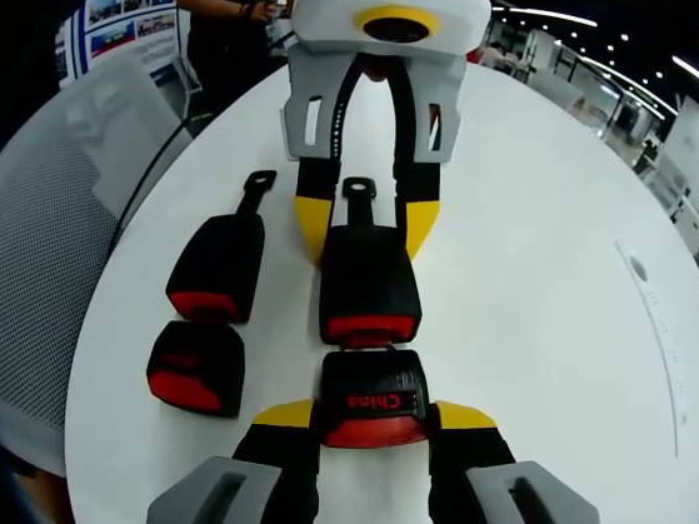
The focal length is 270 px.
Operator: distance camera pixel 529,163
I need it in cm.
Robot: Approx. 30.9 cm.
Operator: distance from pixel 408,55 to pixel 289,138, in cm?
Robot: Approx. 7.7 cm.
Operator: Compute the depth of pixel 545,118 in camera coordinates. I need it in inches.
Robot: Approx. 20.8 in.
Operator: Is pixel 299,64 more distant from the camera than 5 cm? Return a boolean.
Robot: True
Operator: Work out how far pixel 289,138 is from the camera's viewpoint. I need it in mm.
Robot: Approx. 131 mm.
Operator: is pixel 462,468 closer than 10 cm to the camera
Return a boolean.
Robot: True
